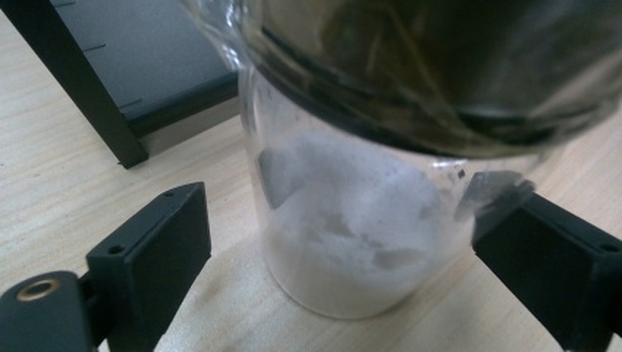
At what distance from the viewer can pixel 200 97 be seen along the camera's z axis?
4.36 inches

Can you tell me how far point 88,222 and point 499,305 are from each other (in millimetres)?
116

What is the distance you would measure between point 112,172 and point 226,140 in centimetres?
3.6

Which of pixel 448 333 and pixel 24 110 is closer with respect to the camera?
pixel 448 333

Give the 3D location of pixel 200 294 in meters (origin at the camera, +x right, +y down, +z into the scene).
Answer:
(-0.029, 0.030, 0.082)

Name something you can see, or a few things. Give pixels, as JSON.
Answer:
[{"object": "powder jar", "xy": [352, 220]}]

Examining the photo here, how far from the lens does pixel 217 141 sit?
108mm

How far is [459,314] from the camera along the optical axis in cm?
8.4

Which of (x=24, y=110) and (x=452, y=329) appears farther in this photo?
(x=24, y=110)

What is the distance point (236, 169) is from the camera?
10.3 cm

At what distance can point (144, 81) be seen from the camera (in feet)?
0.41

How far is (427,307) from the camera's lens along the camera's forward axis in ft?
0.28

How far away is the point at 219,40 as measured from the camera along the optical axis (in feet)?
0.47

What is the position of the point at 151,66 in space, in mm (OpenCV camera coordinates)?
(-66, -45, 131)

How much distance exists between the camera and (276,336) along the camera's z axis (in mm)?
77

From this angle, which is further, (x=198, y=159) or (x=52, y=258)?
(x=198, y=159)

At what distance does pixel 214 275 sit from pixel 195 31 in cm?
11.6
